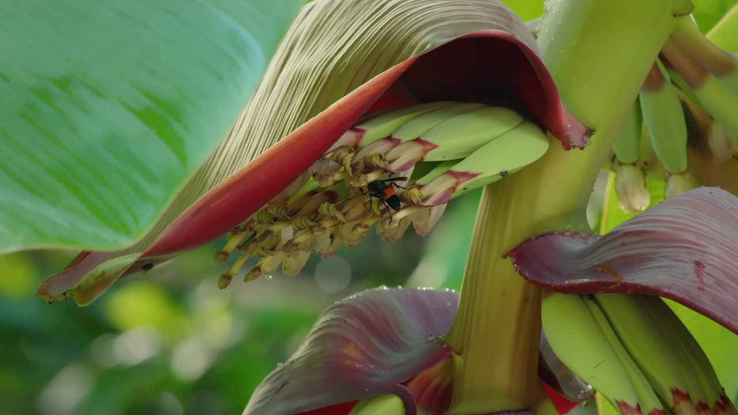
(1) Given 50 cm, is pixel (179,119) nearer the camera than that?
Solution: yes
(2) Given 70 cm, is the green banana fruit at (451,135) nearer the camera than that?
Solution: yes
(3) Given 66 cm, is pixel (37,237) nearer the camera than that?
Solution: yes
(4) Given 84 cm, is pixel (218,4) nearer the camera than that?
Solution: yes
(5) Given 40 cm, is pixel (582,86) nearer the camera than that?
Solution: no
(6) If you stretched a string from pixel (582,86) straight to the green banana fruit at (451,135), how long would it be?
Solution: A string stretched from pixel (582,86) to the green banana fruit at (451,135) would measure 9.1 cm.
